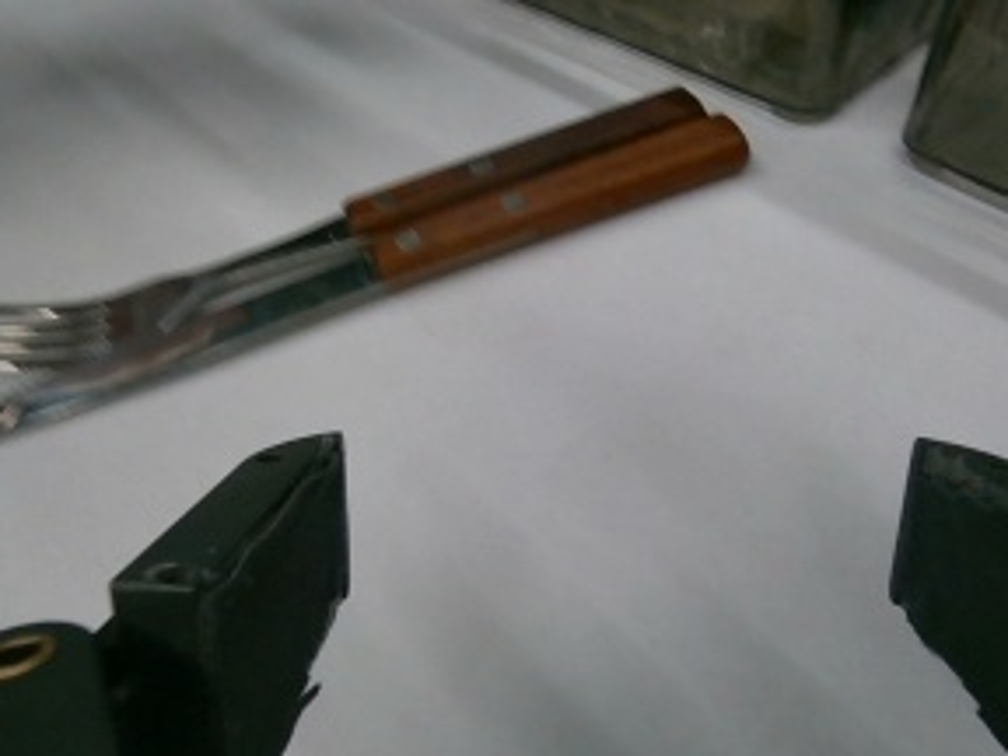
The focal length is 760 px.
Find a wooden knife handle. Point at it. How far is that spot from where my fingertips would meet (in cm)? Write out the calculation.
Where the fingertips would meet: at (605, 478), depth ≈ 11.2 cm
Wooden knife handle: at (414, 197), depth ≈ 19.0 cm
Forward = object depth - fingertip depth = 19.0 - 11.2 = 7.8 cm
Right of the fingertips ≈ -4.1 cm
Down from the fingertips ≈ -6.4 cm
Total distance = √(forward² + right² + down²) = √(7.8² + (-4.1)² + (-6.4)²) = 10.9 cm
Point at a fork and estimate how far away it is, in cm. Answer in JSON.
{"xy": [1, 337], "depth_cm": 19.4}
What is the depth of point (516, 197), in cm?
18.5
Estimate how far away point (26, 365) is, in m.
0.18
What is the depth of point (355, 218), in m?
0.19
